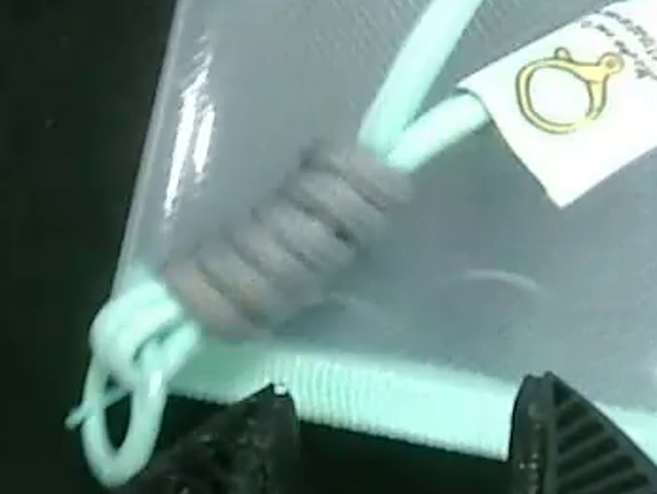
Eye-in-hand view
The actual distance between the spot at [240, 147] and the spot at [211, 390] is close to 4.5 centimetres.
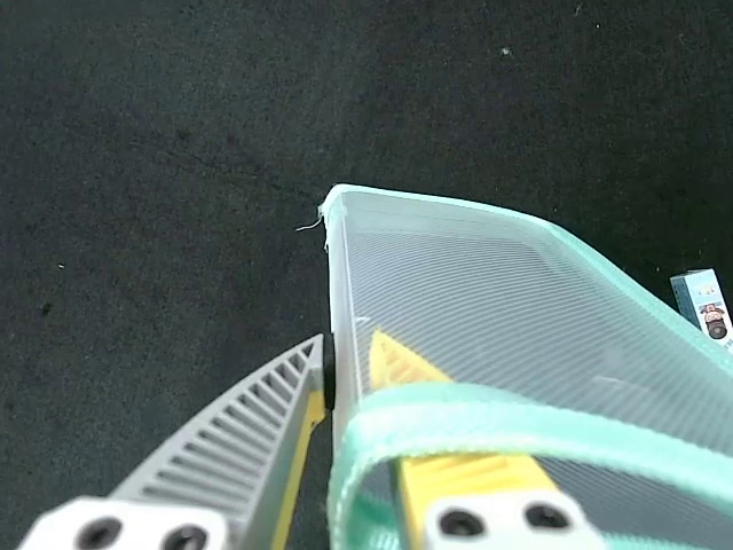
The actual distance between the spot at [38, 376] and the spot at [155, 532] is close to 25.6 centimetres.
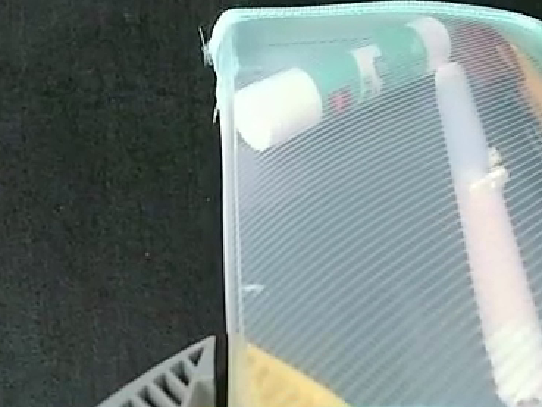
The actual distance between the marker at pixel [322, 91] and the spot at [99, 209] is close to 10.2 centimetres.
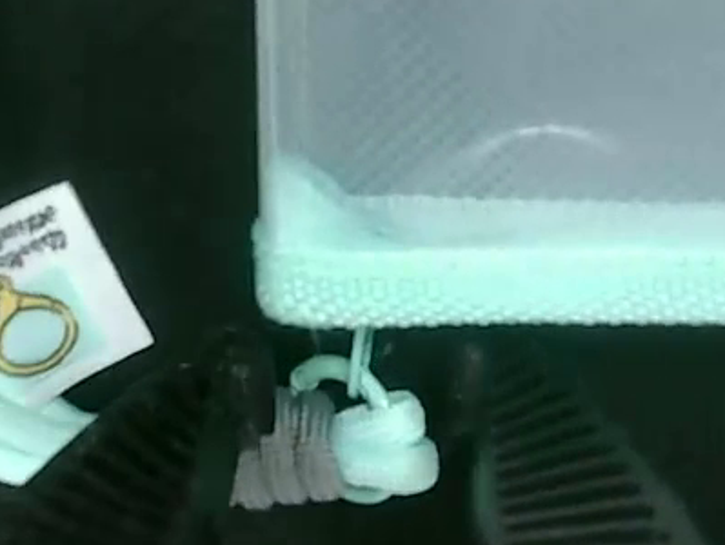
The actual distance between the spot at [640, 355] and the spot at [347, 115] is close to 5.9 centimetres.
